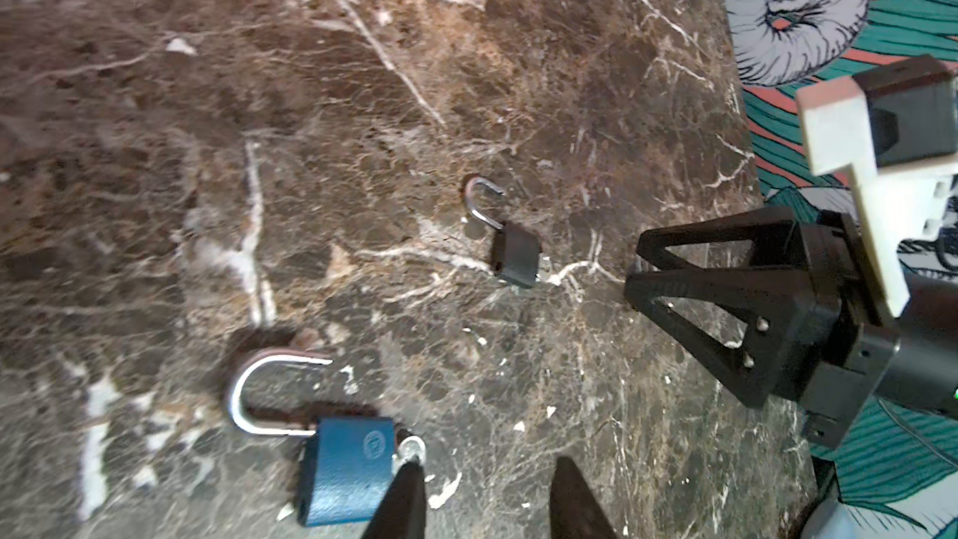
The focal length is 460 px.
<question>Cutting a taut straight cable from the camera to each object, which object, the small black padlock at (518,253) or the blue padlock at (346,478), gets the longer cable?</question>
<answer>the small black padlock</answer>
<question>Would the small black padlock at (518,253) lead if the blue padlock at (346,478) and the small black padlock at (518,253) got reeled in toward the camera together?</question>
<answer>no</answer>
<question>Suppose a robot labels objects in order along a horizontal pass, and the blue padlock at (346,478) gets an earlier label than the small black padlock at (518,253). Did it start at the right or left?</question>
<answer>left</answer>
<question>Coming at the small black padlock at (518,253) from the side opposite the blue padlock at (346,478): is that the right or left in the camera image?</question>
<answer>right</answer>
